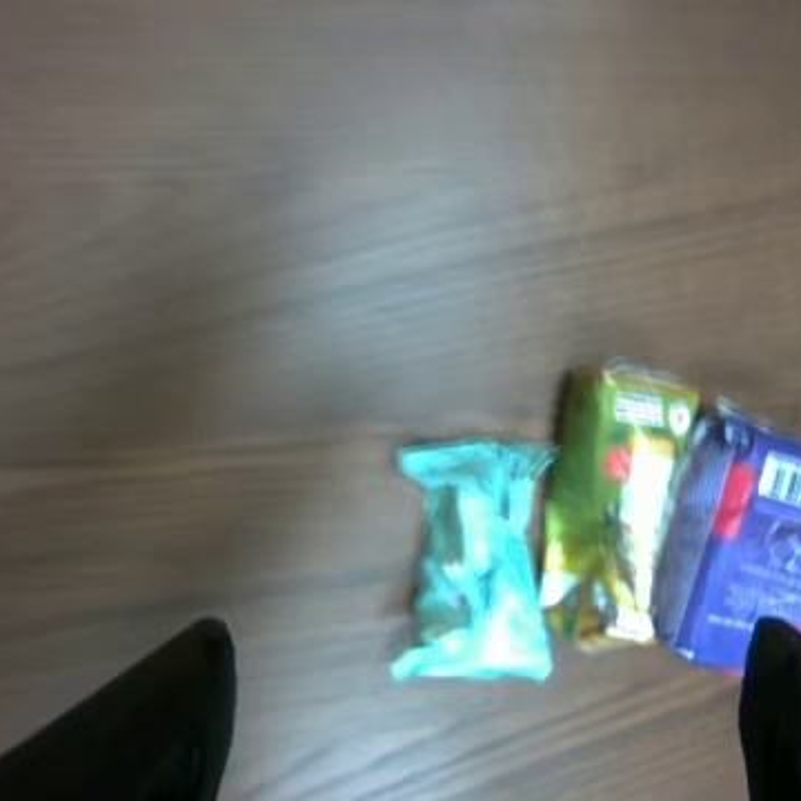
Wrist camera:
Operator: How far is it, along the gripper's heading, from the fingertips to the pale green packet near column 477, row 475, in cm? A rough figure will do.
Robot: About 23cm.
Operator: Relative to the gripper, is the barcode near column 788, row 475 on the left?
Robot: Nope
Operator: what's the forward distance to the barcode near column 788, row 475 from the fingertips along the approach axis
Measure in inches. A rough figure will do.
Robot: About 9in.
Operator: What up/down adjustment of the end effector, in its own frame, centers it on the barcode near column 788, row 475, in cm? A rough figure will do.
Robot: Down 12cm.
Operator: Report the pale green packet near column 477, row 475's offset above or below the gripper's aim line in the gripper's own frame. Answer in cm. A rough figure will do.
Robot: Down 11cm.
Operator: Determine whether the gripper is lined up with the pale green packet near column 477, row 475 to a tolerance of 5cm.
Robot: Nope
